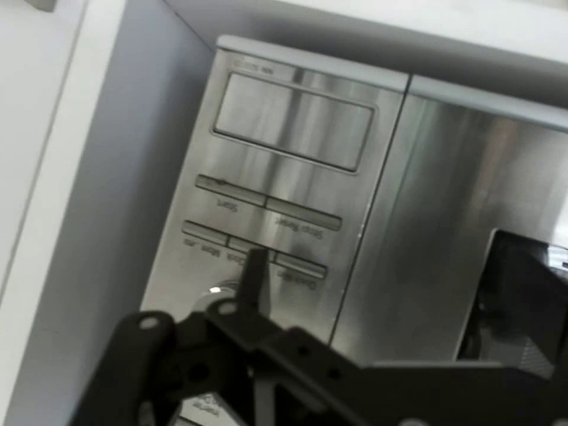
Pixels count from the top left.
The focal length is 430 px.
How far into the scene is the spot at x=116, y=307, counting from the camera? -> The spot at x=116, y=307 sits about 26.1 cm away.
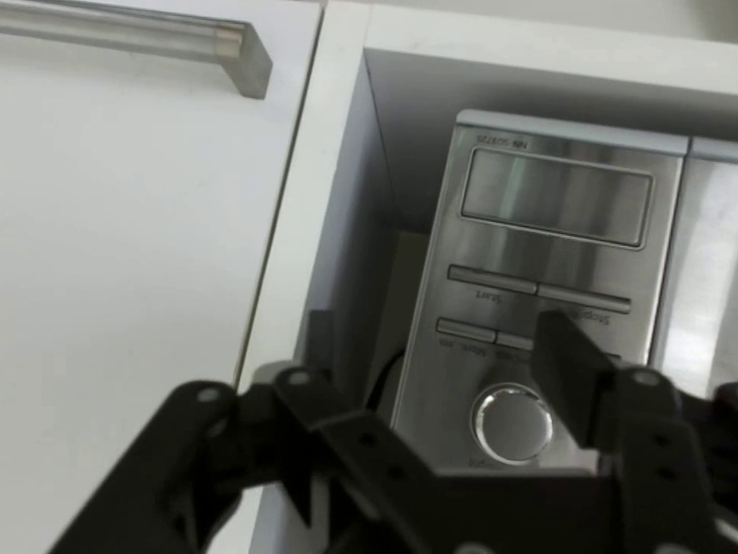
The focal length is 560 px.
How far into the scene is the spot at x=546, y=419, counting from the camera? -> The spot at x=546, y=419 sits about 20.6 cm away.
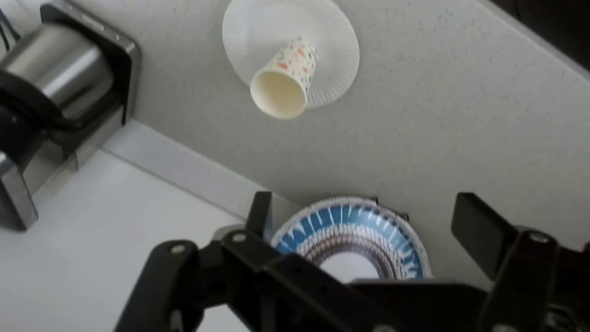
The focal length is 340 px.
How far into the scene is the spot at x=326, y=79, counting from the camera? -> The spot at x=326, y=79 sits about 54.2 cm away.
